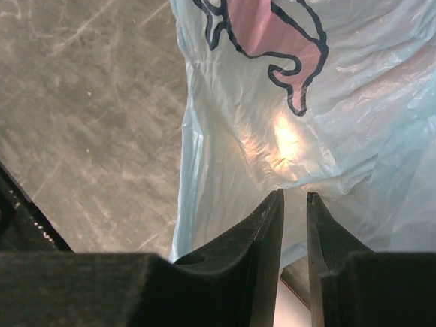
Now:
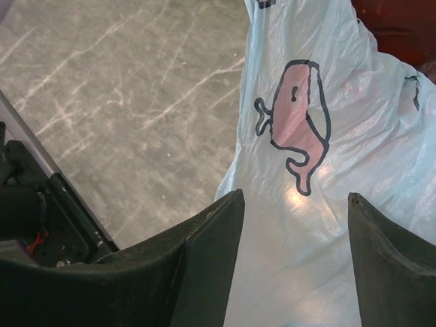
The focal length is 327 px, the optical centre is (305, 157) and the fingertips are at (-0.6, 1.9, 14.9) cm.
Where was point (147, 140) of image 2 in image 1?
[60, 72]
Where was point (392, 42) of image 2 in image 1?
out of view
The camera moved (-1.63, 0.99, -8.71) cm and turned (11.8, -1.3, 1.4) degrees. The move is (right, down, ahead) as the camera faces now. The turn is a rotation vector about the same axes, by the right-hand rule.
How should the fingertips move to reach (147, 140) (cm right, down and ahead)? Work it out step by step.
Same point in image 1: (60, 72)
Lens distortion: small
With the camera's turn undone = (60, 72) rotated by (-11.8, 1.3, -1.4) degrees = (77, 148)
Parallax in x = 77 - 147 = -70 px
Pixels from centre = 77 - 305 = -228 px
Depth = (focal length × move right - pixels from centre × move ahead) / parallax = (327 × (-1.63) - (-228) × (-8.71)) / (-70) = (-533.01 - 1985.88) / (-70) = -2518.89 / (-70) = 36.0 cm
Right of the camera = (x - centre x) × depth / focal length = (147 - 305) × 36.0 / 327 = -17.4 cm
Down from the camera = (y - centre y) × depth / focal length = (140 - 157) × 36.0 / 327 = -1.9 cm
Offset = (right, down, depth) - fingertips = (-17.4, -1.9, 36.0) - (-0.6, 1.9, 14.9) = (-16.8, -3.8, 21.1) cm
Between the fingers? no
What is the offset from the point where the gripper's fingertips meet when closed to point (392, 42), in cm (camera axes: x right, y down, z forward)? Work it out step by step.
Same point in image 1: out of view, so can't triangulate
Depth by eye ≈ 20.7 cm
Right of the camera = (x - centre x) × depth / focal length = (392 - 305) × 20.7 / 327 = 5.5 cm
Down from the camera = (y - centre y) × depth / focal length = (42 - 157) × 20.7 / 327 = -7.3 cm
Offset = (right, down, depth) - fingertips = (5.5, -7.3, 20.7) - (-0.6, 1.9, 14.9) = (6.1, -9.2, 5.8) cm
Between the fingers? no
